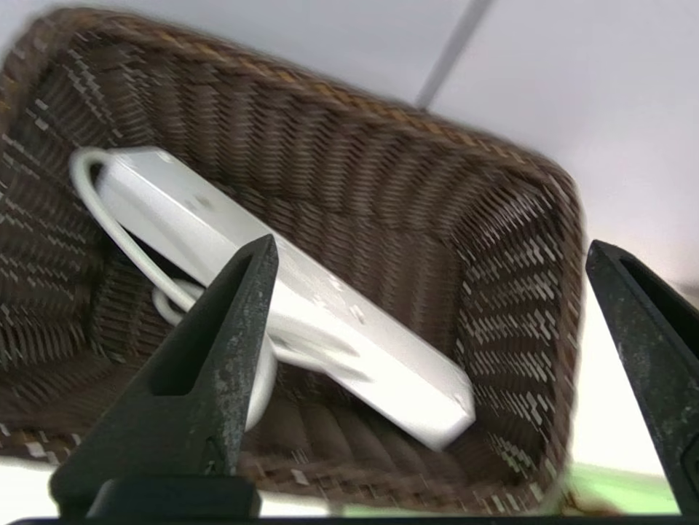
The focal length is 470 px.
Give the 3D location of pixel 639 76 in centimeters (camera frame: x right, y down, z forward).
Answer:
(13.4, -8.6, 20.4)

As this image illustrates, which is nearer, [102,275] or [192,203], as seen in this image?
[192,203]

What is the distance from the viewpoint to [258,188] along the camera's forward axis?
1.065ft

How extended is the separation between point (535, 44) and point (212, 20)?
15.7 centimetres

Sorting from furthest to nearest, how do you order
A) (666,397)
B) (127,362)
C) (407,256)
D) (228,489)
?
(407,256)
(127,362)
(666,397)
(228,489)

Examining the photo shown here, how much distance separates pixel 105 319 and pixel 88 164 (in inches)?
3.52

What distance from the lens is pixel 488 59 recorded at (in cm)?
21.8

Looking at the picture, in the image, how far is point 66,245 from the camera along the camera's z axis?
0.877 feet

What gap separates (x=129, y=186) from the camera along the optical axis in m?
0.25

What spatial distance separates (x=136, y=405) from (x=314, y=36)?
0.675 ft

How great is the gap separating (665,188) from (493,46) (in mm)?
152

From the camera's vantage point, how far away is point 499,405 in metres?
0.27

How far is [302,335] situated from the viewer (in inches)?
9.75

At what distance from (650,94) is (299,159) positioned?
19.3cm

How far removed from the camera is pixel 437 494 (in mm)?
208

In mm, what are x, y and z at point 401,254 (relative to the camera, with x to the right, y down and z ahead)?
(38, -5, 337)

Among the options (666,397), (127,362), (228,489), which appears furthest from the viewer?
(127,362)

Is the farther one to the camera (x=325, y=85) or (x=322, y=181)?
(x=322, y=181)

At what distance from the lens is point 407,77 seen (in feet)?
0.79

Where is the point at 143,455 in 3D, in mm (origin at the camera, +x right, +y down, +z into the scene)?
(-28, 26, 67)

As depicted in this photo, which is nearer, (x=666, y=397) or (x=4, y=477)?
(x=666, y=397)

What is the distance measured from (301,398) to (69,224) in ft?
0.53

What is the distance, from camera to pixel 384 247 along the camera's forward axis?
0.34 metres
